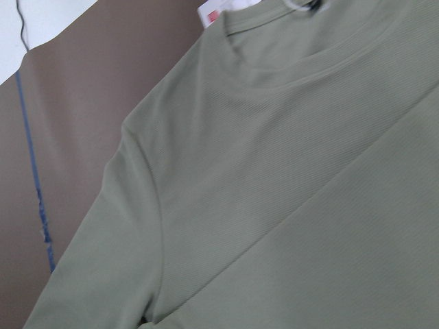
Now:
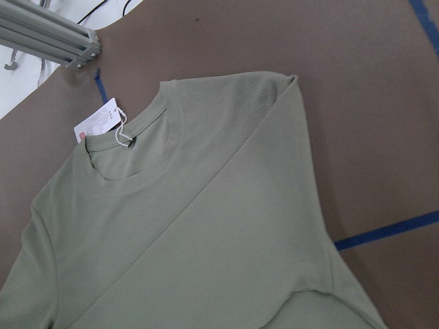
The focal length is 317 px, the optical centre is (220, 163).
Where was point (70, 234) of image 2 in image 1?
[189, 162]
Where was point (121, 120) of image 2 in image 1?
out of view
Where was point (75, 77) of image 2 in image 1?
out of view
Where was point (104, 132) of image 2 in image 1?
[256, 3]
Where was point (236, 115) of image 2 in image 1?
out of view
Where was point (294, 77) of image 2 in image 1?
out of view
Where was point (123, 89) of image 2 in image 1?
out of view
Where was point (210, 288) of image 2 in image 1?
out of view
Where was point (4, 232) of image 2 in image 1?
[72, 172]
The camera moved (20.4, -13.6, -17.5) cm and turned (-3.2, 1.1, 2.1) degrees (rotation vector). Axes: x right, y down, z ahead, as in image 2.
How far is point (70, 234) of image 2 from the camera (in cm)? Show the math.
In image 1: (189, 162)
Lens distortion: small
Without the rotation = (189, 162) rotated by (3.2, -1.1, -2.1) degrees = (182, 146)
Parallax in x = 182 - 70 = 112 px
Pixels from centre = 182 - 220 = -38 px
Depth = (focal length * move right - pixels from centre * move ahead) / parallax = (317 * 20.4 - (-38) * (-17.5)) / 112 = (6466.8 - 665) / 112 = 5801.8 / 112 = 51.8 cm
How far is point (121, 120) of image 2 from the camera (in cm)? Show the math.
In image 1: out of view, so can't triangulate
Depth by eye: about 47.3 cm
